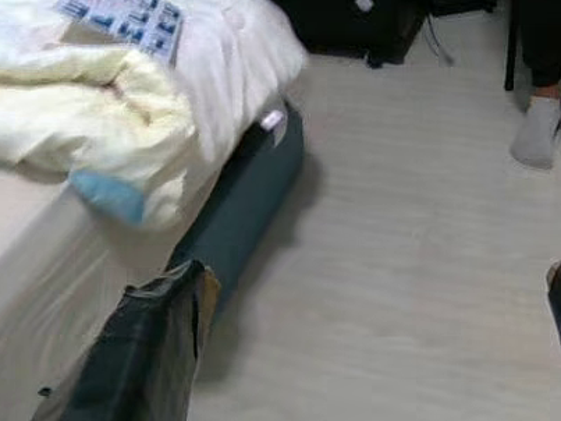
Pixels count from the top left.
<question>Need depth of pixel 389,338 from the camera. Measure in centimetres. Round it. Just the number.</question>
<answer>96</answer>
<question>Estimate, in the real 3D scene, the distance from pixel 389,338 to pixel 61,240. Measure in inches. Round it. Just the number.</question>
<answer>22</answer>
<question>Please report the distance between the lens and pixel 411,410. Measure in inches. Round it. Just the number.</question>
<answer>34</answer>
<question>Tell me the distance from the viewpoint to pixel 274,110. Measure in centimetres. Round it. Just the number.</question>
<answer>89</answer>
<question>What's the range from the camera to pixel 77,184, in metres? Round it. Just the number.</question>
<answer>0.63</answer>
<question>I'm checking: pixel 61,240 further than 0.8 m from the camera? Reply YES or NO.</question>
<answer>NO</answer>
